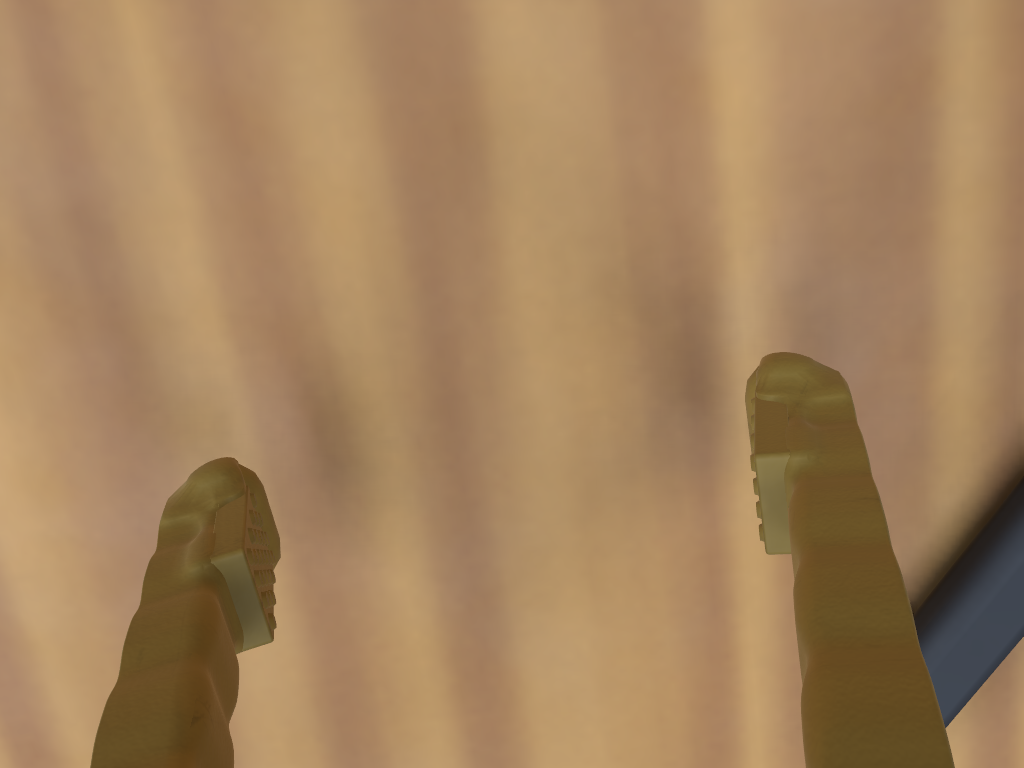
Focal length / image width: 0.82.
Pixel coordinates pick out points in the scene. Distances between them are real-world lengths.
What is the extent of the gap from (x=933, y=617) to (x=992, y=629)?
0.49 inches

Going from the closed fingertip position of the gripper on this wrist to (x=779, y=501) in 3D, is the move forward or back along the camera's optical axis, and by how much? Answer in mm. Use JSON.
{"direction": "back", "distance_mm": 40}

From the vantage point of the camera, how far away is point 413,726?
0.727 feet

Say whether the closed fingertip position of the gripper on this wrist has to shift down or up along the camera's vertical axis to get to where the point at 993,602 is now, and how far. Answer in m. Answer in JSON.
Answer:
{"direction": "down", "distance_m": 0.035}

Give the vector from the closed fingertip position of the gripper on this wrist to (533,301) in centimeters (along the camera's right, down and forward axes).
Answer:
(0.6, -3.4, 1.5)

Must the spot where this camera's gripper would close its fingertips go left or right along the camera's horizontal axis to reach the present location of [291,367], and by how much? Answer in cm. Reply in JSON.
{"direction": "left", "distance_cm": 4.9}

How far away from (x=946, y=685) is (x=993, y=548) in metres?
0.036

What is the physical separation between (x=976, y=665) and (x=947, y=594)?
0.71 inches

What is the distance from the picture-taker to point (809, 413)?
14.5cm

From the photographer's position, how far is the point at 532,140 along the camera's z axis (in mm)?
177

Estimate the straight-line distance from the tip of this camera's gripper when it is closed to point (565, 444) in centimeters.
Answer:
2.9

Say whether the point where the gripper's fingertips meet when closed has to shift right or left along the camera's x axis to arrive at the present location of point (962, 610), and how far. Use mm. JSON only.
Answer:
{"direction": "right", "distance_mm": 107}

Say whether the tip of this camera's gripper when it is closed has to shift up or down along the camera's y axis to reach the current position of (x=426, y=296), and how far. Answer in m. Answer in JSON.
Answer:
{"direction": "up", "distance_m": 0.035}

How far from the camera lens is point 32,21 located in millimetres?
170

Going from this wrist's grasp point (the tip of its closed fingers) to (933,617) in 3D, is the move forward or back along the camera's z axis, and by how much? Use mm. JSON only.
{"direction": "forward", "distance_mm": 29}

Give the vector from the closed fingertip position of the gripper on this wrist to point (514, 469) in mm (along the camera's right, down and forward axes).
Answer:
(2, 5, 27)

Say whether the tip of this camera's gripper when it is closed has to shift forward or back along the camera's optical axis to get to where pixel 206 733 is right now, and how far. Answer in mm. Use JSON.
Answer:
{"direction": "back", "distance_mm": 73}

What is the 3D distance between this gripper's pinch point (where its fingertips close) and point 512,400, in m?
0.025

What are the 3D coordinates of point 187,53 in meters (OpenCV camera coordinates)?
(-0.066, -0.067, 0.172)

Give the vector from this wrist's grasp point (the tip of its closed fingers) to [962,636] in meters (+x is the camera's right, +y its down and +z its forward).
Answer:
(0.107, 0.044, 0.025)
